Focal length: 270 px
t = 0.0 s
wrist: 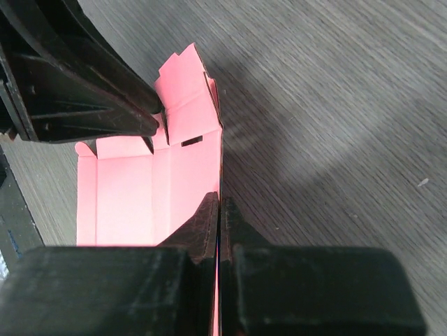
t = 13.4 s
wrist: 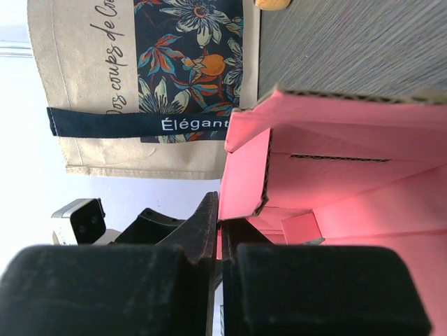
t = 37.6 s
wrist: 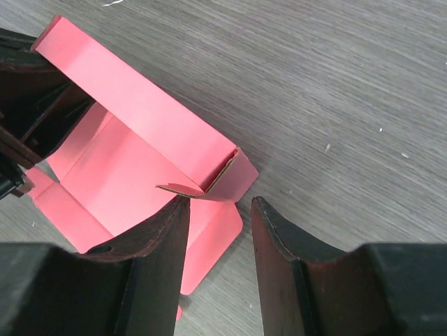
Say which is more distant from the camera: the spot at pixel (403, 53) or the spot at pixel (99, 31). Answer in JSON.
{"estimate": "spot at pixel (99, 31)"}
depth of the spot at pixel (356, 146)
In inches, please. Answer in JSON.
{"estimate_in": 7.0}
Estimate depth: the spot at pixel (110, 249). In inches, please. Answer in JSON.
{"estimate_in": 2.9}
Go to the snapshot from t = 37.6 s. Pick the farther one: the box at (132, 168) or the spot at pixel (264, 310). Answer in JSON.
{"estimate": "box at (132, 168)"}
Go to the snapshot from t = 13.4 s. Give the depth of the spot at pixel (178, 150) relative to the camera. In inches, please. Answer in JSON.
{"estimate_in": 14.7}
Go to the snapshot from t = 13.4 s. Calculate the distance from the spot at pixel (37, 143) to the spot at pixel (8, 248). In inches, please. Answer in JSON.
{"estimate_in": 11.1}
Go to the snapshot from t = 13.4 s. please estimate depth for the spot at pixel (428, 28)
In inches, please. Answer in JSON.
{"estimate_in": 4.6}
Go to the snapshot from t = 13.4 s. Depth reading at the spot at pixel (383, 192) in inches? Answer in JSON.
{"estimate_in": 5.3}
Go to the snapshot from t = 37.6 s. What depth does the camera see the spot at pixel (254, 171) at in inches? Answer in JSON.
{"estimate_in": 6.8}
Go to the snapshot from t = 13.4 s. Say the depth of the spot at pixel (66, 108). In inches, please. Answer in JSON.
{"estimate_in": 12.6}
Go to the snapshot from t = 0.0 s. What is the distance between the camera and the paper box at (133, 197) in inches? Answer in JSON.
{"estimate_in": 9.6}
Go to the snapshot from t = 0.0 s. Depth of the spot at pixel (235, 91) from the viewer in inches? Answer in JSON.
{"estimate_in": 7.6}
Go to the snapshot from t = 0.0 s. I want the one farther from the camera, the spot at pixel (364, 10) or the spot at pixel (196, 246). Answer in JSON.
{"estimate": "spot at pixel (364, 10)"}
